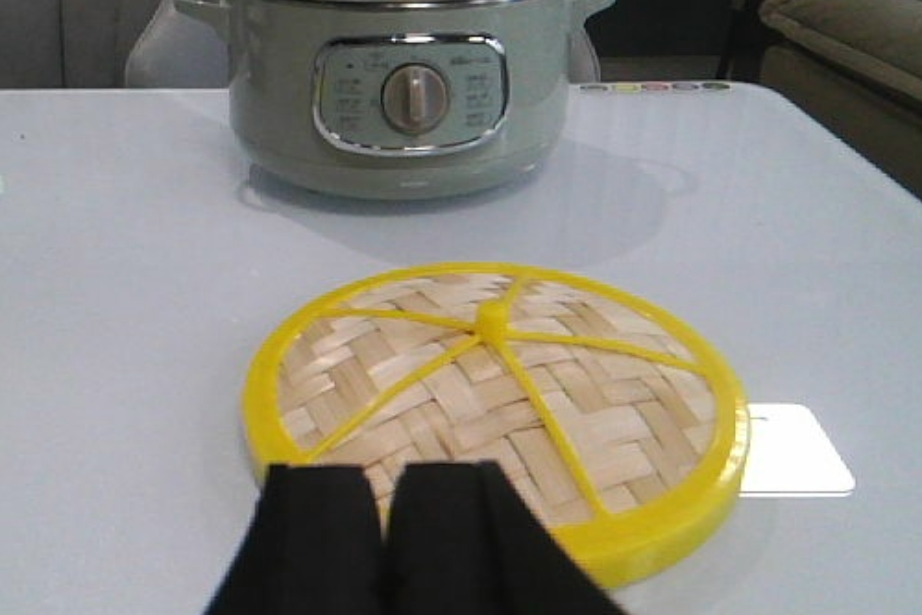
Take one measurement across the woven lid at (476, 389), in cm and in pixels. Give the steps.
Real size ≈ 21.6 cm
Edge pixels: (282, 323), (740, 481)
Size in the image = √((740 - 282)² + (481 - 323)²) = 484 px
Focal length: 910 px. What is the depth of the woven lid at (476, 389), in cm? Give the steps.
Distance from the camera = focal length · real size / size in the image = 910 · 21.6 / 484 = 40.6 cm
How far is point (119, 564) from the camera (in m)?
0.34
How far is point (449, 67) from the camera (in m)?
0.55
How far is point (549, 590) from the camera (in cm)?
8.7
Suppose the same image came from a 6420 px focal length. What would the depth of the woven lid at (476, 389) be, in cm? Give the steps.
Distance from the camera = focal length · real size / size in the image = 6420 · 21.6 / 484 = 286.5 cm
